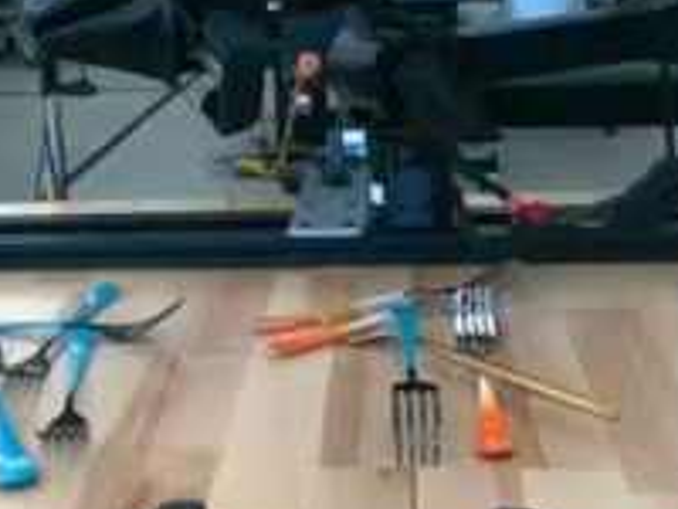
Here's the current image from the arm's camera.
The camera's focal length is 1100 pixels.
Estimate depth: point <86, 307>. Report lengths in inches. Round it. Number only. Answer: 26
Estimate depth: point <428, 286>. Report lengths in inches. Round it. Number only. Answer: 28
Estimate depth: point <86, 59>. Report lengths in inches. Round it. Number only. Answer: 25
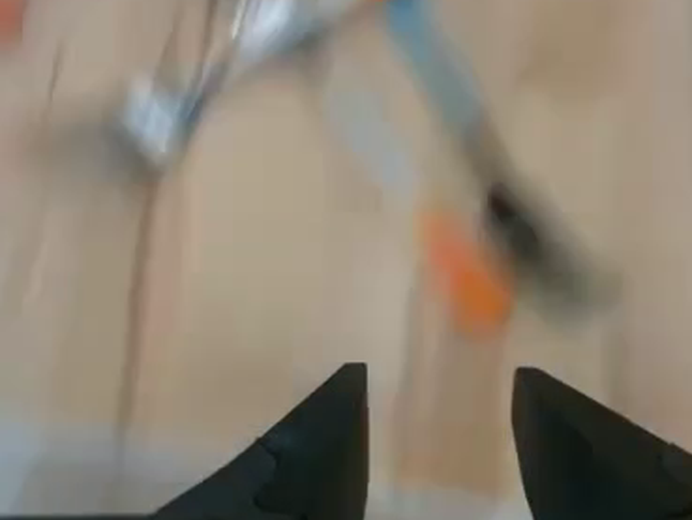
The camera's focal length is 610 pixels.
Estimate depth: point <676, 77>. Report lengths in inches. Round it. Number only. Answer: 11
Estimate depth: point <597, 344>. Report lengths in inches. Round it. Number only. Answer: 10
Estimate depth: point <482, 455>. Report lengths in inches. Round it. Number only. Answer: 9
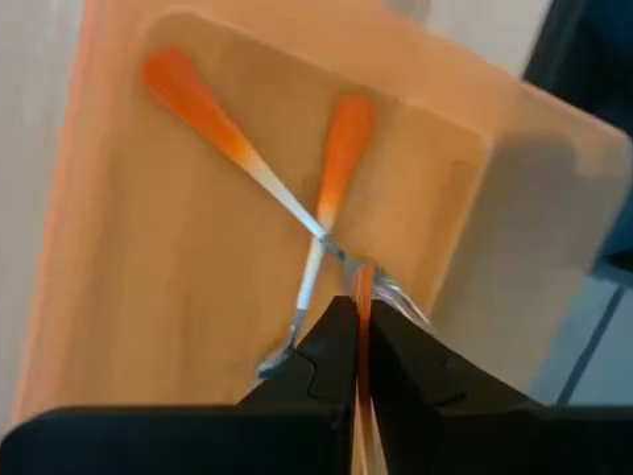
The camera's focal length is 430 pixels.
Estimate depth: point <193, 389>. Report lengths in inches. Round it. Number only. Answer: 8
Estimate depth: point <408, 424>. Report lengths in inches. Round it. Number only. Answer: 3
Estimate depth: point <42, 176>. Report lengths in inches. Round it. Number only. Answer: 6
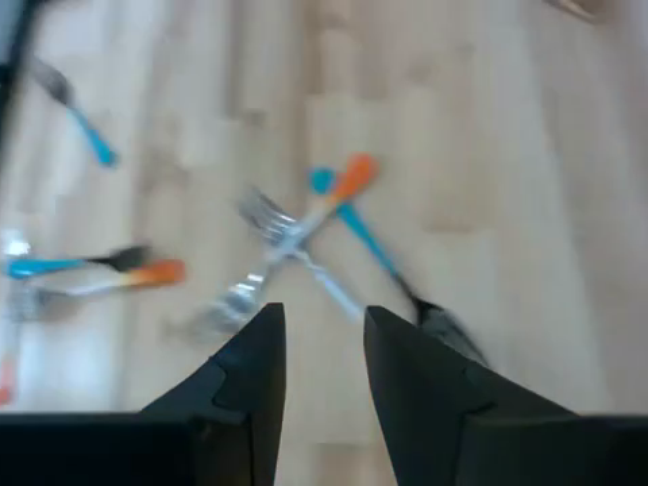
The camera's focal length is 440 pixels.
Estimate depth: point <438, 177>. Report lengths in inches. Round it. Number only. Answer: 13
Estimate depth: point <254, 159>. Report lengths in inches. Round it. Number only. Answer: 15
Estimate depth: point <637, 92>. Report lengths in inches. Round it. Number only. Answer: 12
